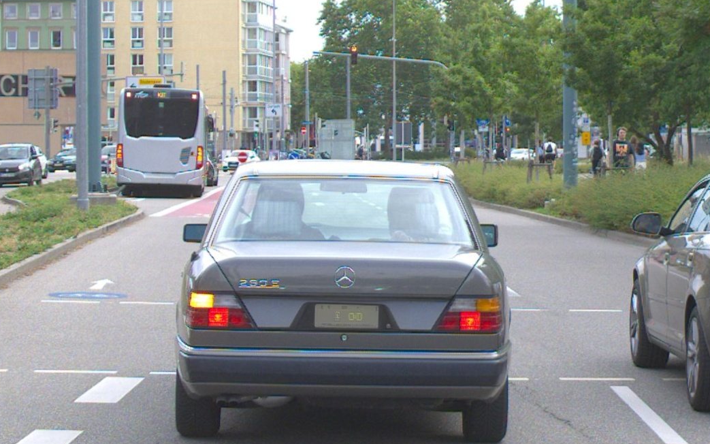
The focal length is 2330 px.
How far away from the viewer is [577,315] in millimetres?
20542

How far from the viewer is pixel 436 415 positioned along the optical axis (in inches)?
421

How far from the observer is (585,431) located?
41.5ft

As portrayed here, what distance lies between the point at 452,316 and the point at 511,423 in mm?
1001

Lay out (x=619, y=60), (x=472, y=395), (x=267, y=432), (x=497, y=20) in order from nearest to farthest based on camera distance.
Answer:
(x=472, y=395) → (x=267, y=432) → (x=619, y=60) → (x=497, y=20)

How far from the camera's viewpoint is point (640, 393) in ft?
48.0

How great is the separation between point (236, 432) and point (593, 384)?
3861 millimetres

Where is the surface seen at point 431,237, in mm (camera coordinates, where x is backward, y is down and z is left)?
(-11452, 74, -376)

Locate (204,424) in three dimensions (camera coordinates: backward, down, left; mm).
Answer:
(-11383, 977, 732)

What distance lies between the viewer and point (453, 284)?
10598mm

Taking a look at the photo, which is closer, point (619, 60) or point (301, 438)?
point (301, 438)

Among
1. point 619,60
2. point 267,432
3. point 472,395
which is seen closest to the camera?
point 472,395

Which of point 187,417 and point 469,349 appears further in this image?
point 187,417

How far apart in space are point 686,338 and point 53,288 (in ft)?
28.0

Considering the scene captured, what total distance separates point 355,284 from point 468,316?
21.6 inches

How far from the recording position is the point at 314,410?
11239 millimetres

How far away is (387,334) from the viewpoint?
34.5 feet

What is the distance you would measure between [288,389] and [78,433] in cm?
180

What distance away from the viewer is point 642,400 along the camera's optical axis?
14178mm

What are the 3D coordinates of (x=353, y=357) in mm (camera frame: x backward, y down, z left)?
(-10601, 613, 5)

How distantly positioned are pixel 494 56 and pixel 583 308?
5200 cm

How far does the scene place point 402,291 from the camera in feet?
34.8
